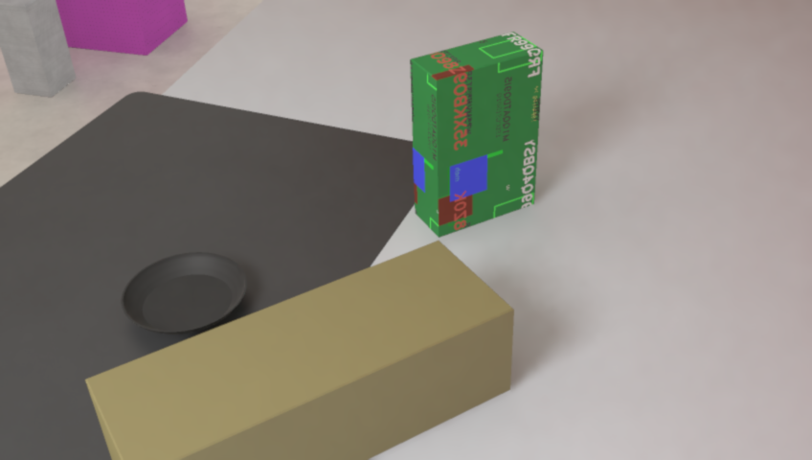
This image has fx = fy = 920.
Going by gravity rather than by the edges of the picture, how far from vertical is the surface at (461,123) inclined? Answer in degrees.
0 degrees
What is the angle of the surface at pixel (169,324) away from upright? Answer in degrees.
90 degrees
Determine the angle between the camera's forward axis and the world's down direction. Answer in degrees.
54 degrees
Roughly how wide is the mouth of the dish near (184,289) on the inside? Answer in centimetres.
7.7 cm
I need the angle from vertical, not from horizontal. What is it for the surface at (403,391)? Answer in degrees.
0 degrees
